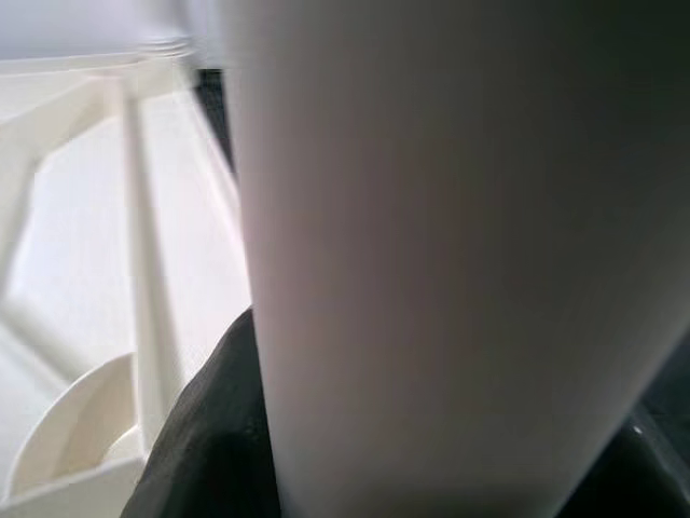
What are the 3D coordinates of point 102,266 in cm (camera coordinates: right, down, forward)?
(-11.8, 0.7, 21.2)

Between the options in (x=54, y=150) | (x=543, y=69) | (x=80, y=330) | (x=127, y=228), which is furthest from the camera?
(x=54, y=150)

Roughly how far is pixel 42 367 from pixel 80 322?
0.082ft

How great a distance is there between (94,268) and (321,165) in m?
0.202

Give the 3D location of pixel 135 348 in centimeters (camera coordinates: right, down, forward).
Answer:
(-8.0, 3.7, 16.6)

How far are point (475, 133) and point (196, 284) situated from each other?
164 millimetres

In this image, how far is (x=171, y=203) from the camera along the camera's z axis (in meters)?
0.241

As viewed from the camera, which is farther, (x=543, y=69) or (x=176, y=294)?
(x=176, y=294)

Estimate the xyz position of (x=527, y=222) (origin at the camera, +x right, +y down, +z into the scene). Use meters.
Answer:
(0.019, -0.003, 0.046)

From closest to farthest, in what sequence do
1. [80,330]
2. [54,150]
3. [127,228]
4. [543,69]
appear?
[543,69] < [80,330] < [127,228] < [54,150]

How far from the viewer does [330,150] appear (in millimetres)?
48

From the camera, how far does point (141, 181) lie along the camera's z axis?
26.9 centimetres

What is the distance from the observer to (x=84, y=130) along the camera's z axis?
1.123ft

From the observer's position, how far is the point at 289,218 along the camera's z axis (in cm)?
5.2

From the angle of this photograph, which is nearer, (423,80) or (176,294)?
(423,80)

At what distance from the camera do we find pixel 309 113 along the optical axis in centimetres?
4.6

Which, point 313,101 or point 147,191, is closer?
point 313,101

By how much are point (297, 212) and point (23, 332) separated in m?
0.177

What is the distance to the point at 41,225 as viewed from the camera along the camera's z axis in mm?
242

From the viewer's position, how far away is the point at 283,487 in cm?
6.3

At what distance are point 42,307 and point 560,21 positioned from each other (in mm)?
216

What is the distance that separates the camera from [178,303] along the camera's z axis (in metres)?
0.178
